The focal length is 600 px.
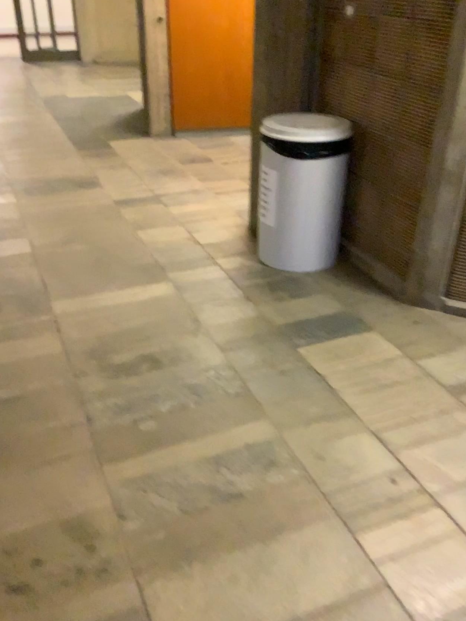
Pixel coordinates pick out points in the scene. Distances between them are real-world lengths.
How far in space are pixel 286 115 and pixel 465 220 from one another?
1223mm

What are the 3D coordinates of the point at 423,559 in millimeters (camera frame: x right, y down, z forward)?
(519, 680, 1636)

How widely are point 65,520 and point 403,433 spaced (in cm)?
114

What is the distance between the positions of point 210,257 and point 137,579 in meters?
2.04

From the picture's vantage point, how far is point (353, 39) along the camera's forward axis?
2965mm

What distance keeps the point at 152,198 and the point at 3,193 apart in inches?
42.6

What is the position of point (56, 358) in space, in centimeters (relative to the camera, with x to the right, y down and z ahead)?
(-73, 20, 249)

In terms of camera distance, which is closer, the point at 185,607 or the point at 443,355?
the point at 185,607

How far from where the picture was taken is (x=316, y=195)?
292cm

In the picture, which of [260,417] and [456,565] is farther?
[260,417]

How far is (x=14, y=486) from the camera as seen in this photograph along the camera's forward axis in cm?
186

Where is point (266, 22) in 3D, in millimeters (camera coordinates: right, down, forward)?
(176, -1504, 3116)

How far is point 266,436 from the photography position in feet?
6.78

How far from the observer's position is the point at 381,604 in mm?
1518

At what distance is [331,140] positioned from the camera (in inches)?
112

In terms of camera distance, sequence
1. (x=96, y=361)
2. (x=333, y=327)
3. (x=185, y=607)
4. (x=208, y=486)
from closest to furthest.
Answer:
(x=185, y=607), (x=208, y=486), (x=96, y=361), (x=333, y=327)

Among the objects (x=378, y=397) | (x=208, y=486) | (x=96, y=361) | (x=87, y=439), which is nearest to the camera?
(x=208, y=486)

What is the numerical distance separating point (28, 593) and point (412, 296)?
2.06 m

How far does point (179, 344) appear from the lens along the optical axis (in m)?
2.58

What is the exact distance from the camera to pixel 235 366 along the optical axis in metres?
2.44

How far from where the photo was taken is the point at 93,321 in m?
2.74

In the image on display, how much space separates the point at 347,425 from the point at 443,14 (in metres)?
1.68

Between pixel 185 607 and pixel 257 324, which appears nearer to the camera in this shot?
pixel 185 607
